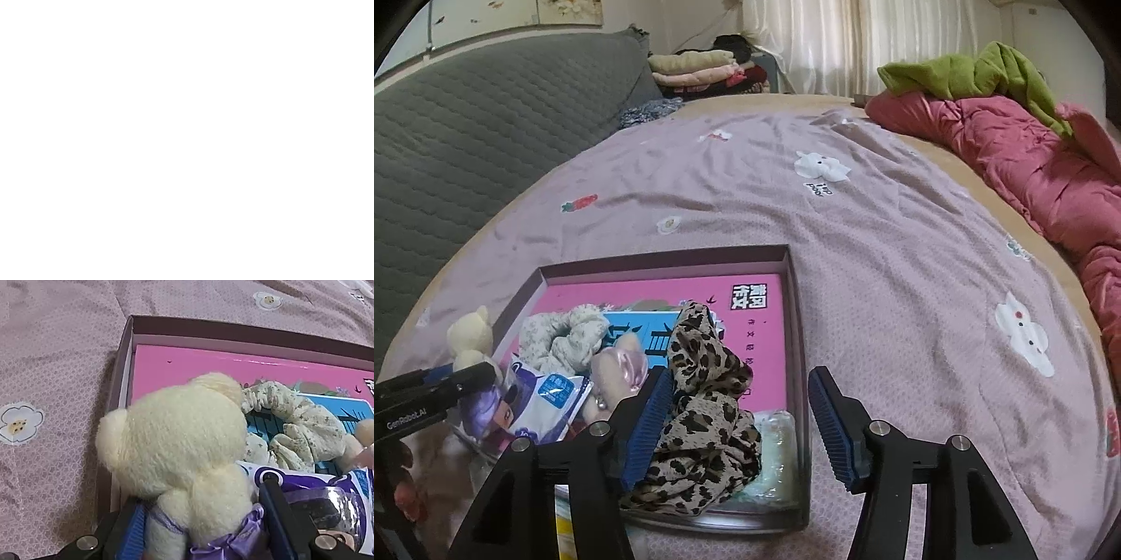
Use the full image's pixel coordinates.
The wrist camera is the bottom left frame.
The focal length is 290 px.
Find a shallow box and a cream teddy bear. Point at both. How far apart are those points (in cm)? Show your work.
Shallow box: pixel (258, 333), depth ≈ 25.3 cm
Cream teddy bear: pixel (178, 441), depth ≈ 9.8 cm
Offset in the image plane ≈ 9.9 cm
Depth offset = 25.3 - 9.8 = 15.5 cm
Distance = √(offset in the image plane² + depth offset²) = √(9.9² + 15.5²) = 18.4 cm
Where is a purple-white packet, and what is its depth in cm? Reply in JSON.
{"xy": [329, 498], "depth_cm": 13.2}
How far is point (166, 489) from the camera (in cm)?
9.8
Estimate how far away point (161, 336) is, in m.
0.239
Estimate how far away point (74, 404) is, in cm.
18.6
